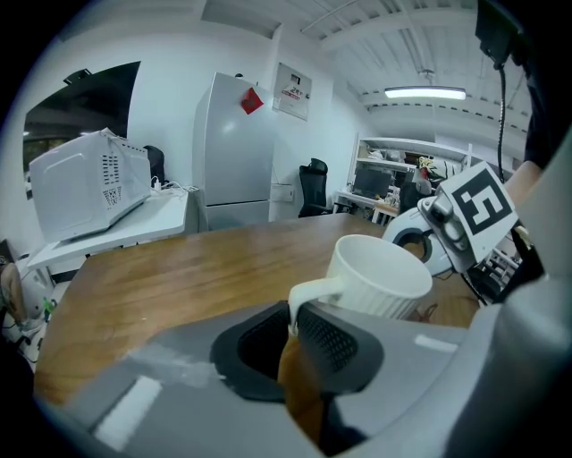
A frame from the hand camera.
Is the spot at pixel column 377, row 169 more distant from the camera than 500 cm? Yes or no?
no
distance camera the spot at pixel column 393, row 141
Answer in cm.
178.5 cm
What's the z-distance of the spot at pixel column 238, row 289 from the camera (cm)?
17.5 cm
